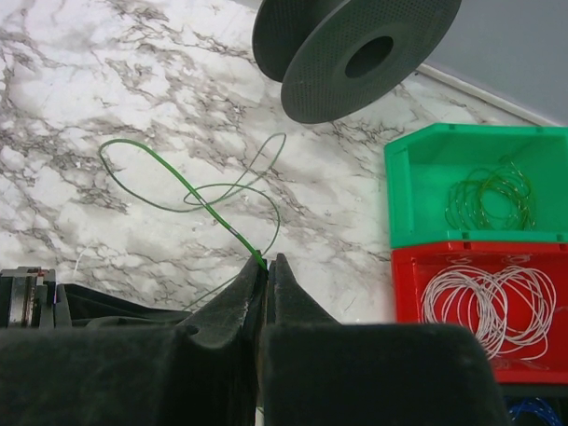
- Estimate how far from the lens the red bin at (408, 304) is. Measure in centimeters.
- 35.9 centimeters
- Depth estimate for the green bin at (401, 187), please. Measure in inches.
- 15.4 inches
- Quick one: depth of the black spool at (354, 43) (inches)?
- 13.0 inches
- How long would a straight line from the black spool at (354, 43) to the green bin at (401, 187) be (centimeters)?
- 15.4 centimeters
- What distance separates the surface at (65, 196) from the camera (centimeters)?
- 43.4 centimeters
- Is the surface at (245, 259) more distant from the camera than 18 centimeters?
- yes
